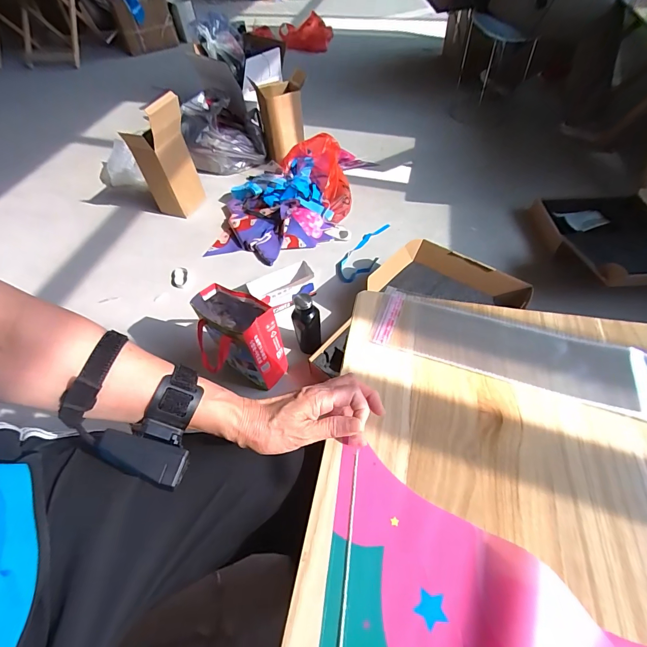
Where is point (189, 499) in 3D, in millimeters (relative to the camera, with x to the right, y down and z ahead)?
(-133, 174, 349)

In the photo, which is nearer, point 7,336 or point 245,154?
point 7,336

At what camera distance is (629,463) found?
1.168 feet

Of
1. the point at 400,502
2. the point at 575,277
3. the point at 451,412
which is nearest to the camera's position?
the point at 400,502

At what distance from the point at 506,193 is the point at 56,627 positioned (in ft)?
5.706

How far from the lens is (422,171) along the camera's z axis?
161.6 centimetres

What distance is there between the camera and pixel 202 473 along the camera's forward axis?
1.207ft

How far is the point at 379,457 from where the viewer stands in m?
0.376

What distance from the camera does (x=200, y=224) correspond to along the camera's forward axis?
1.514 m

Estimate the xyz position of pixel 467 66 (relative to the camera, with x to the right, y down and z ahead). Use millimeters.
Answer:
(790, -1412, 1934)

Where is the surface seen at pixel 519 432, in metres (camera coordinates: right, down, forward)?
(0.212, 0.118, 0.381)

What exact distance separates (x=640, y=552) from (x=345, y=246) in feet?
3.833

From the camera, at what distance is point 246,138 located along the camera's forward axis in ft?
5.451

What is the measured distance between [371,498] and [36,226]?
207.8 centimetres

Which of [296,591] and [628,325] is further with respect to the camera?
[628,325]

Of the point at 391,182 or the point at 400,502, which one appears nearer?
the point at 400,502

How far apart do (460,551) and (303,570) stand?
14.3 centimetres

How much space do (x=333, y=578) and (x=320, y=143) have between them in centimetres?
148.3

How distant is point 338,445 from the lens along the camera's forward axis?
384mm

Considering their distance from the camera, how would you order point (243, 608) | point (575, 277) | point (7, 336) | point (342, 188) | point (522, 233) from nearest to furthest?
point (7, 336) < point (243, 608) < point (575, 277) < point (522, 233) < point (342, 188)

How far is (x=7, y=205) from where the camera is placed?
1.682m

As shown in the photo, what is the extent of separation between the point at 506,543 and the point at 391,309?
290mm

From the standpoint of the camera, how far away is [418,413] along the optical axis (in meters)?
0.401
